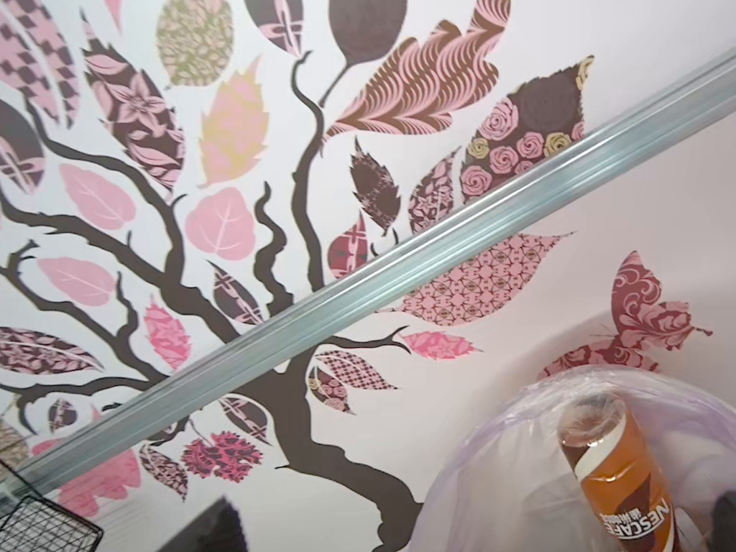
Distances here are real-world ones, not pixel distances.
[INFO] the spot at pixel (x=16, y=24) to the spot at pixel (x=628, y=228) dist: 473 millimeters
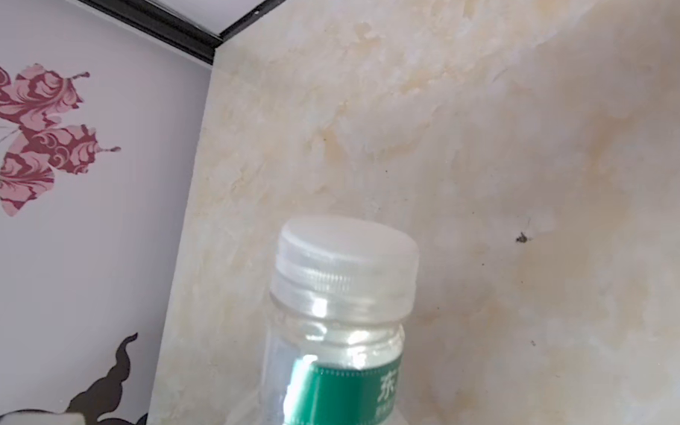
[INFO] the spot at pixel (x=483, y=410) to the spot at pixel (x=112, y=38) dist: 696 millimeters
